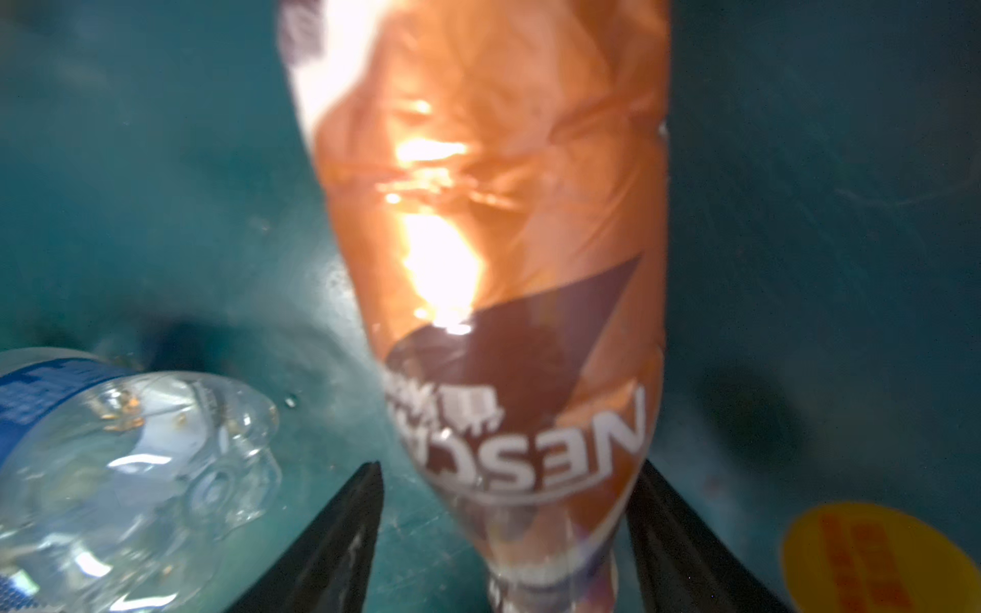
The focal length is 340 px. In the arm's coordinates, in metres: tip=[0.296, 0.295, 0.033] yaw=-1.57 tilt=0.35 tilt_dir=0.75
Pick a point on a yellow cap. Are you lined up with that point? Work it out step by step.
Yellow cap: at (863, 558)
Where the gripper would land: (503, 430)
Error right in the picture ≈ 0.076 m
Error up in the picture ≈ 0.007 m (measured in the arm's xy plane; from this camera angle, the point appears below the landing spot)
Picture right, in the arm's axes = (cos(yaw), sin(yaw)) = (cos(-1.57), sin(-1.57)) = (0.001, -1.000)
Picture up, in the arm's axes = (-sin(yaw), cos(yaw)) = (1.000, 0.001)
Move = error right × picture right + error up × picture up = 0.076 × (0.001, -1.000) + 0.007 × (1.000, 0.001) = (0.007, -0.076) m
Target = tip + move = (0.296, 0.295) + (0.007, -0.076) = (0.303, 0.219) m
Distance to move = √(0.007² + (-0.076)²) = 0.076 m
Lined up (within 0.02 m)? 0.076 ≥ 0.02, so no
